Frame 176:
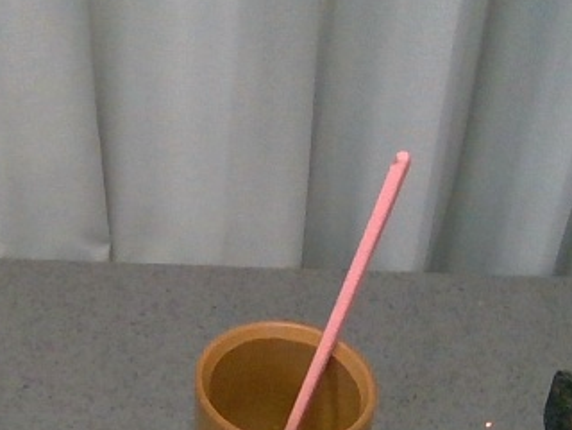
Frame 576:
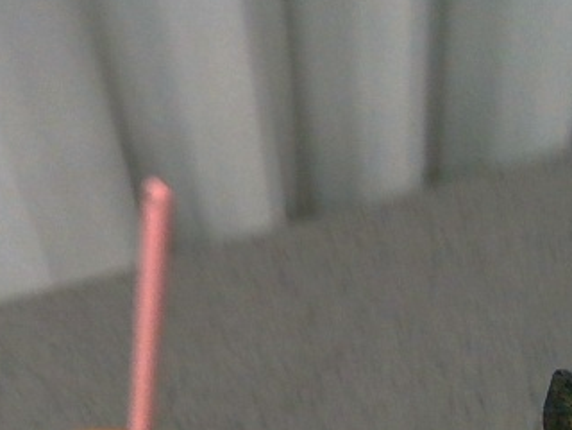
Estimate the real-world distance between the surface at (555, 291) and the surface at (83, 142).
32.7 centimetres
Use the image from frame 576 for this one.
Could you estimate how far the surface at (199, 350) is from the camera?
47.0 centimetres
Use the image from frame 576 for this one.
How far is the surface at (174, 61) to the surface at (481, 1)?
23.4 centimetres
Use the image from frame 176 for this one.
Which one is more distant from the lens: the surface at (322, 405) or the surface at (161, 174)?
The surface at (161, 174)
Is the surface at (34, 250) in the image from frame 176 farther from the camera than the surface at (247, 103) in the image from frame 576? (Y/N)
Y
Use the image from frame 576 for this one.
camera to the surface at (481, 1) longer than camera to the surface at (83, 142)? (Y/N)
Y
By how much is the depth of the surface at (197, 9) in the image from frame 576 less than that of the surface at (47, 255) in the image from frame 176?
16.3 centimetres
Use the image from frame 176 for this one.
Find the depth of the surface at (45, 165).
56.2 centimetres
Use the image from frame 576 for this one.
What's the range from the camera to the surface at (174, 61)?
47.6 centimetres
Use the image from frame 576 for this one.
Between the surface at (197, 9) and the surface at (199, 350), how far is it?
22.1 centimetres
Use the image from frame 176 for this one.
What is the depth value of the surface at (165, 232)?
62.7 centimetres
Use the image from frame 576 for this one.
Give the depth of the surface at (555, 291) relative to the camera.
49.4 centimetres
